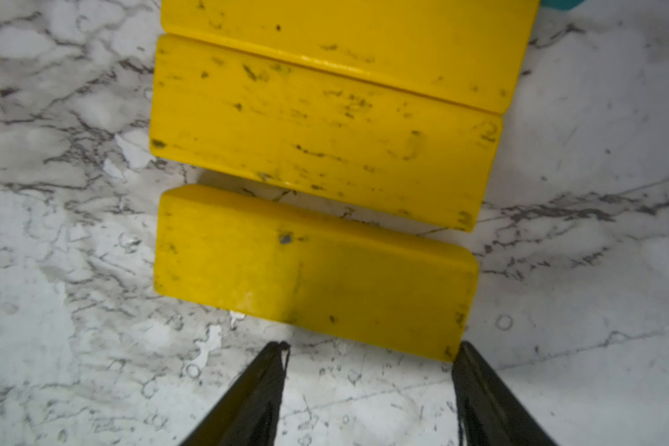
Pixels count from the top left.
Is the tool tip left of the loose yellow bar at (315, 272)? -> No
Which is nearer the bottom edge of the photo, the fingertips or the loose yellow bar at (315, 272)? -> The fingertips
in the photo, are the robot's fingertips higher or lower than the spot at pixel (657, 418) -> Higher
